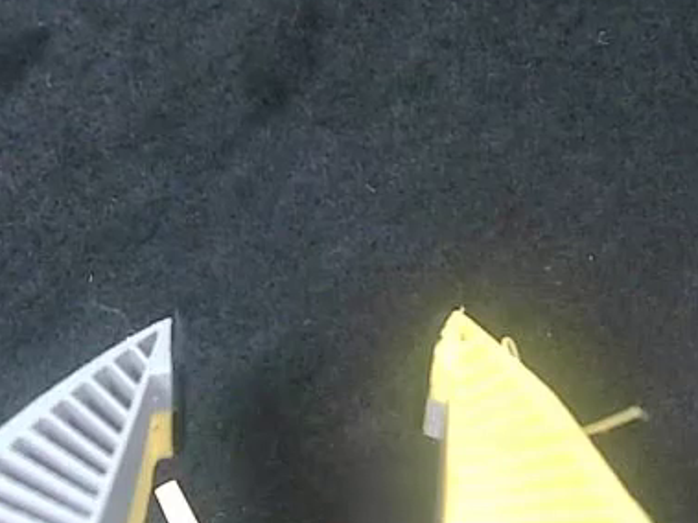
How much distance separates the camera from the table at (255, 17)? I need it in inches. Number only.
7.0
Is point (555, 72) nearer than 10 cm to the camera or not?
No
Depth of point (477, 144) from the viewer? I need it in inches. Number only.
7.4
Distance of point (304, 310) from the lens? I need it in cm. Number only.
17.1
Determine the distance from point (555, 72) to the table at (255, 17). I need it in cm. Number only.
6.9
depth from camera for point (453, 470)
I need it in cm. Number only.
10.5
